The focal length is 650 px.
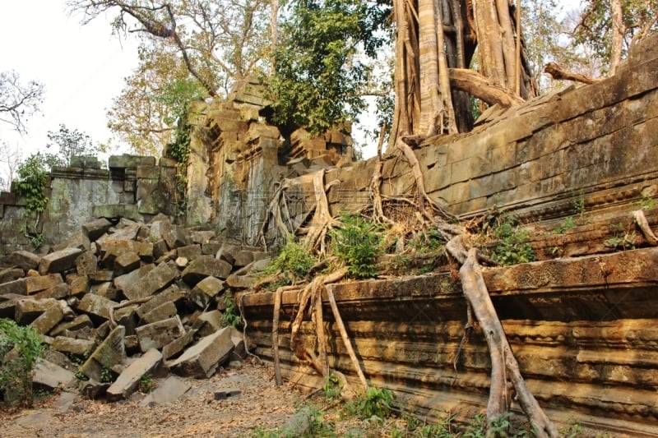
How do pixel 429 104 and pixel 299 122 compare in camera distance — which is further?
pixel 299 122

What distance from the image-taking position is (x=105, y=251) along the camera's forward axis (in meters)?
8.64

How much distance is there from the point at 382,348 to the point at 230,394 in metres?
1.78

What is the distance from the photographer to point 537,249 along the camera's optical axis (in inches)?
150

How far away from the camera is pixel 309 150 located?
12.2 metres

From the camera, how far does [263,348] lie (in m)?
6.76

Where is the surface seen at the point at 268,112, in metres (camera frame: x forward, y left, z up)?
(13.10, 1.22, 2.14)

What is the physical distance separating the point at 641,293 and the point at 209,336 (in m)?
4.92

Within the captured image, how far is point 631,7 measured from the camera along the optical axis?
1227 cm

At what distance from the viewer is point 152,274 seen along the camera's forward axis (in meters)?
8.03

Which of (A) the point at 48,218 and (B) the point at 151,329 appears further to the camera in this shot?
(A) the point at 48,218

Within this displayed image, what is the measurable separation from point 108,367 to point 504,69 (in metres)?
5.70

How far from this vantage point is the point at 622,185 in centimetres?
392

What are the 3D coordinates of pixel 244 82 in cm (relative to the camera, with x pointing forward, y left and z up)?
(1307, 169, 274)

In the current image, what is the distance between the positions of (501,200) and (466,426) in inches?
78.0

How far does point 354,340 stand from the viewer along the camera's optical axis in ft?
16.1

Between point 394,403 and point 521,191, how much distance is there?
1.80m

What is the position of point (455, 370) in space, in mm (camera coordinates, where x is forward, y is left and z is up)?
(3834, -744, -892)

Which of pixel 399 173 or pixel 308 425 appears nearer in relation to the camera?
pixel 308 425

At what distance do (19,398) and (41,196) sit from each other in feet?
24.4

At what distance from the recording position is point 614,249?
10.9 feet

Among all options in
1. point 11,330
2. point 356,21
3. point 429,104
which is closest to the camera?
point 11,330

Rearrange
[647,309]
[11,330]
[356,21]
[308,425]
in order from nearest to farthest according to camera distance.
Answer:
[647,309], [308,425], [11,330], [356,21]
